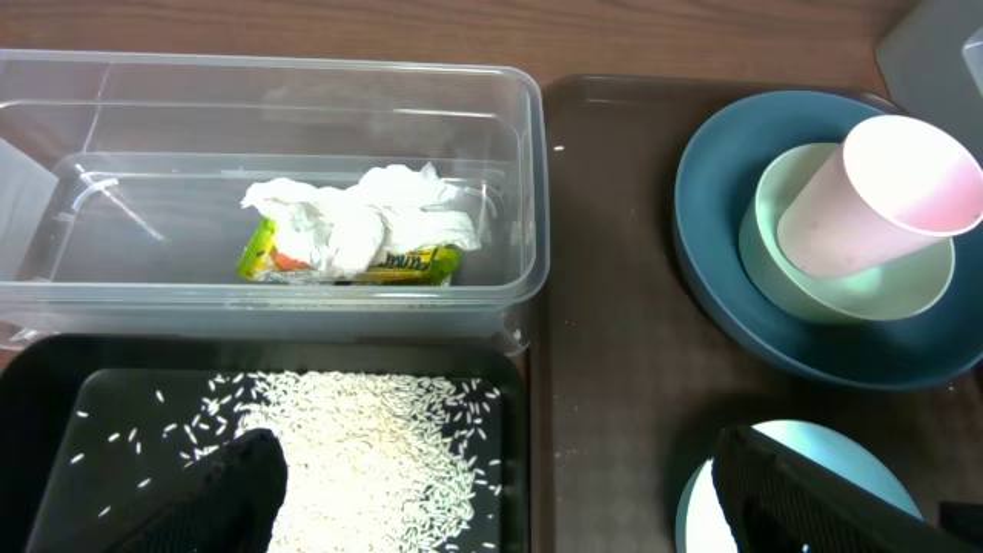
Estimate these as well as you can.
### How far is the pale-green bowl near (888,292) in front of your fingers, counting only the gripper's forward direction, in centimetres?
19.8 cm

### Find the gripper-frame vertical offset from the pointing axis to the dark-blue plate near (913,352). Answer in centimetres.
down: 9.6 cm

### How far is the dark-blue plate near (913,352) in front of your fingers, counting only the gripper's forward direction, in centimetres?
17.2 cm

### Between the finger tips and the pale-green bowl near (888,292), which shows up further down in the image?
the finger tips

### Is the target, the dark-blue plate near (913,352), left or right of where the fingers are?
right

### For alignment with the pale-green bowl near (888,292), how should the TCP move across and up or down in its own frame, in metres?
right: 0.242 m, down: 0.070 m

